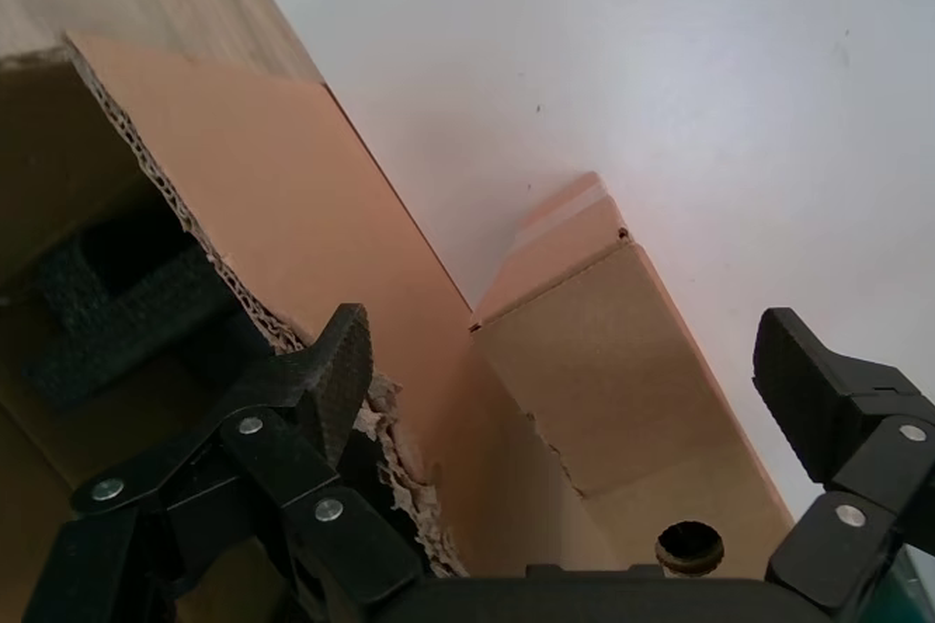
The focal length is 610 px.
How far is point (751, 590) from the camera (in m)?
0.071
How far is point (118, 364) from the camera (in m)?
0.342
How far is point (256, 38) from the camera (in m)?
0.306
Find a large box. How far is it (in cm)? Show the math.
Pixel: (586, 343)
Edges: (553, 449), (703, 358)
Span in the image = sqrt((703 - 553)**2 + (449 - 358)**2) = 175 px
Physical span ~ 4.5 cm
Distance = focal length * physical span / span in the image = 610 * 4.5 / 175 = 15.7 cm
